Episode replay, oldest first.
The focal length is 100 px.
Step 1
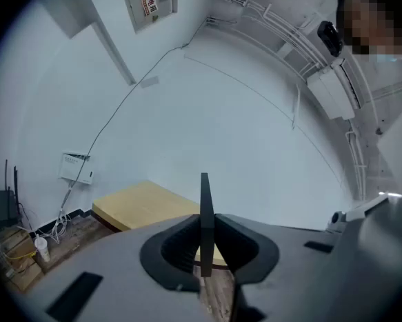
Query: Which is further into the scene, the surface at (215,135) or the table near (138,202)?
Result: The surface at (215,135)
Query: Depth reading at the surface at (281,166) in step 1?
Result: 42 inches
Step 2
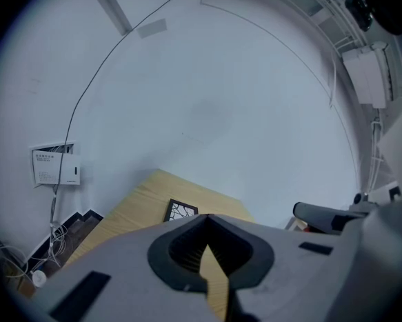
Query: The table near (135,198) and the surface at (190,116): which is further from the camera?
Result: The surface at (190,116)
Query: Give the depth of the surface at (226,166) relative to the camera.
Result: 25 inches
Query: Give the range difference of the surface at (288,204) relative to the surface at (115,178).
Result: 8 inches
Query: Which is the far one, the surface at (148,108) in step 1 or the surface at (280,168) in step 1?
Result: The surface at (280,168) in step 1
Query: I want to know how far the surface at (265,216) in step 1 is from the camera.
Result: 40 inches
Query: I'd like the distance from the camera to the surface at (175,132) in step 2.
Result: 22 inches
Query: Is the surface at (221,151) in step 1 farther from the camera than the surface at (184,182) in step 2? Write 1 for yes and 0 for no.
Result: 1
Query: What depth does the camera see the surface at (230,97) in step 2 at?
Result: 22 inches
